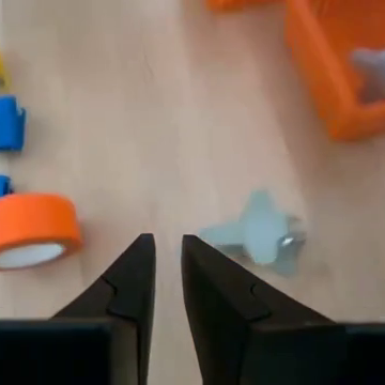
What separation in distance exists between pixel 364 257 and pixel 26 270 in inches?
7.87

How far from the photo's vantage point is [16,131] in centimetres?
22.4

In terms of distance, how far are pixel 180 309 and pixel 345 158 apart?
0.440 feet

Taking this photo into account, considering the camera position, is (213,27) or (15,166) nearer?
(15,166)

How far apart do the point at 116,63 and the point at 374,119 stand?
172 millimetres

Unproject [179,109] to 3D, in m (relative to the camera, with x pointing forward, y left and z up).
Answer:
(0.239, 0.010, 0.057)

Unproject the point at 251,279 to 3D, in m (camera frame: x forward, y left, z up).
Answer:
(0.078, -0.012, -0.019)

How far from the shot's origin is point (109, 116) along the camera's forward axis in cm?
24.1

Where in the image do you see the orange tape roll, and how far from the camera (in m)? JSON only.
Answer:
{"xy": [20, 231], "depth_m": 0.155}

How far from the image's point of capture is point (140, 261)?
8.3 centimetres

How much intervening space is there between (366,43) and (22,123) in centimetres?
24.1

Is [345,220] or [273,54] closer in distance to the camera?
[345,220]

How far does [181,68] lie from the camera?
250 millimetres

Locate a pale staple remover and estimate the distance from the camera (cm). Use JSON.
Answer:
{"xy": [258, 231], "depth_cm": 19.2}

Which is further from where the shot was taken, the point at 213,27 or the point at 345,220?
the point at 213,27

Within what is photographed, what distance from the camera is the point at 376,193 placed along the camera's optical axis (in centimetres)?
21.8

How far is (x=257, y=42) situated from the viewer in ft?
0.833

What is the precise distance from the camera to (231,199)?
0.219m

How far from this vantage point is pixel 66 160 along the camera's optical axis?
0.231 meters
